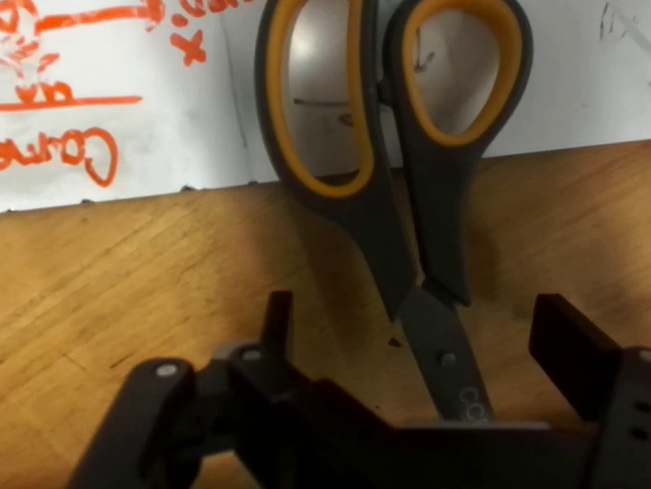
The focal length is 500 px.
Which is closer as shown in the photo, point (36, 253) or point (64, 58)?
point (64, 58)

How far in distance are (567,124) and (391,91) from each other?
5.8 centimetres

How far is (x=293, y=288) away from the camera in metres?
0.173

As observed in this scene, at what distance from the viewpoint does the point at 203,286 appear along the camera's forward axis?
0.578 feet

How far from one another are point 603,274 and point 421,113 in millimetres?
92

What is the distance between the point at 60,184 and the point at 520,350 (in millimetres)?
166

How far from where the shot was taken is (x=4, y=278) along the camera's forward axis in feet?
0.589

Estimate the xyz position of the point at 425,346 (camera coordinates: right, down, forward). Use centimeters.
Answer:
(2.6, 2.7, 13.0)

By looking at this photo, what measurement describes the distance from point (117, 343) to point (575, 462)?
0.155m

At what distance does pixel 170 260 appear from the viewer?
0.174m

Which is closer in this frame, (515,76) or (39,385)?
(515,76)

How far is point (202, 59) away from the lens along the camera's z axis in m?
0.148

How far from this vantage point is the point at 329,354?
17.9cm

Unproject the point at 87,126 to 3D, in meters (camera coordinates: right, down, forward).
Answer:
(-0.075, -0.037, 0.156)

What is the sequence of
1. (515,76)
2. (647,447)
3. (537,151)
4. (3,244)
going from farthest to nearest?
(3,244)
(537,151)
(515,76)
(647,447)

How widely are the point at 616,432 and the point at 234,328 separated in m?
0.125

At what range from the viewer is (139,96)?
0.153m

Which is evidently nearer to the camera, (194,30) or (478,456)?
(478,456)

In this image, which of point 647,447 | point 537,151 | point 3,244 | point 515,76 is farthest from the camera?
point 3,244

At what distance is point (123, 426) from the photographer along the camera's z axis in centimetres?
9.1

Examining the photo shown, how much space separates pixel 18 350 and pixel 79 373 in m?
0.025

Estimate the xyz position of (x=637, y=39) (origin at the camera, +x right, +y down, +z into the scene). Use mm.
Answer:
(88, -58, 141)

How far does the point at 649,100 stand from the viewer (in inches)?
5.69
